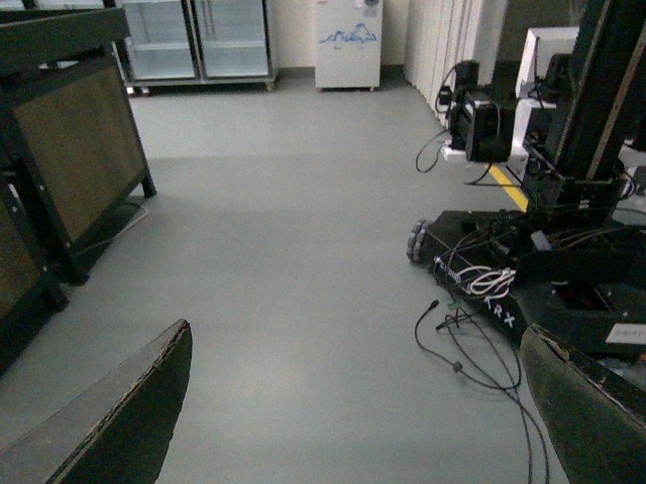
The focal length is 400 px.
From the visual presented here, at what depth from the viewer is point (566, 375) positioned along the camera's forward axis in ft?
0.27

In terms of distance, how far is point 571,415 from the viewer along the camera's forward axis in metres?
0.08

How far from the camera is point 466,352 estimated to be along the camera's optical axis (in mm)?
1004

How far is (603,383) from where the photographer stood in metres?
0.08

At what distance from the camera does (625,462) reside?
0.07 metres

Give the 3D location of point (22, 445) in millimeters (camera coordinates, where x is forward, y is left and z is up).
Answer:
(62, 47, -31)

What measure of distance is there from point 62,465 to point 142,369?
22 millimetres

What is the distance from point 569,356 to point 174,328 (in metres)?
0.09

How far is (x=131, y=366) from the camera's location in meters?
0.08

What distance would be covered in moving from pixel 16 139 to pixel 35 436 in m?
1.30

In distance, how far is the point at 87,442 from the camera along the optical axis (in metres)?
0.06

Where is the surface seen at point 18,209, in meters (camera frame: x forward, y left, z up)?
(1.068, 0.818, 0.101)

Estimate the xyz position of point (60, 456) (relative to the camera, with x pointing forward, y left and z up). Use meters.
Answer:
(0.059, 0.039, -0.031)

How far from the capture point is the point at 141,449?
78 millimetres

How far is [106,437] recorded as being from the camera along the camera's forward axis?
6.7 cm

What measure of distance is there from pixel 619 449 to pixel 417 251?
1.22m

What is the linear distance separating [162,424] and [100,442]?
0.78 inches
